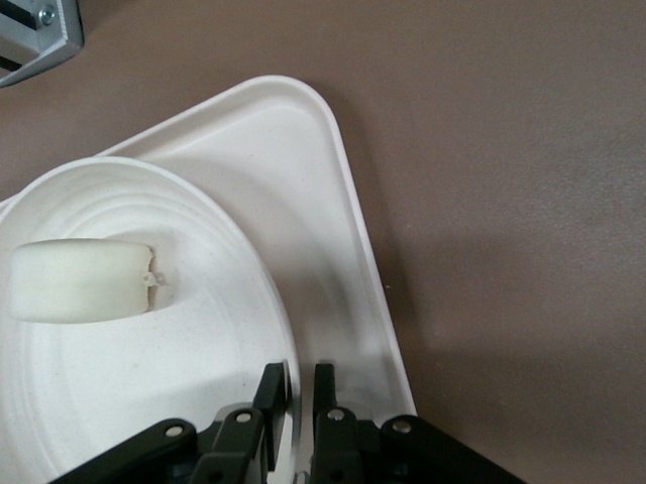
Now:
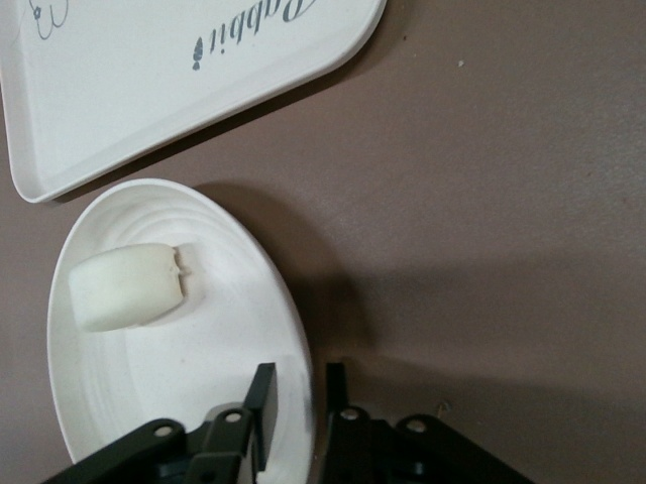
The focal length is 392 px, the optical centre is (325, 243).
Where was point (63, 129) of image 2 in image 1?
out of view
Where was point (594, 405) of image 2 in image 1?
out of view
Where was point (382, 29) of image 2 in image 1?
out of view
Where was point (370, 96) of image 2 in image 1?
out of view
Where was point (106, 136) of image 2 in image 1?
out of view
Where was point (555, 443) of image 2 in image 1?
out of view
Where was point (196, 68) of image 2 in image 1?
out of view
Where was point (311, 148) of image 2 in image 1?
out of view
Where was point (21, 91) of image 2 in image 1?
out of view
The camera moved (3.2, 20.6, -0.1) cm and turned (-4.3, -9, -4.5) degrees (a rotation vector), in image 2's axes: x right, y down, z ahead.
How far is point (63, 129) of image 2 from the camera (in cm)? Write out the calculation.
Match in image 1: out of view, so can't triangulate
Depth ≈ 27.0 cm
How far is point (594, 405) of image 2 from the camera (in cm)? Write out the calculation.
Match in image 1: out of view, so can't triangulate
Depth ≈ 12.1 cm
